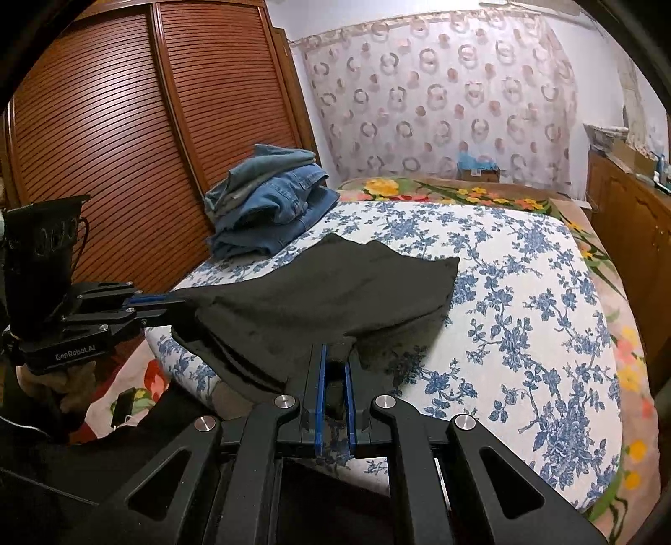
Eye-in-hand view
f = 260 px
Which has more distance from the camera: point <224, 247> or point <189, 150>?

Point <189, 150> is further away.

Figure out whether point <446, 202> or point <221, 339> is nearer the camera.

Point <221, 339> is the nearer one.

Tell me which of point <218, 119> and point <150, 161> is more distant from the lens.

Point <218, 119>, I'd say.

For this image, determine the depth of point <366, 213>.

Around 502 mm.

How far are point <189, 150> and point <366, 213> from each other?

Roughly 806 mm.

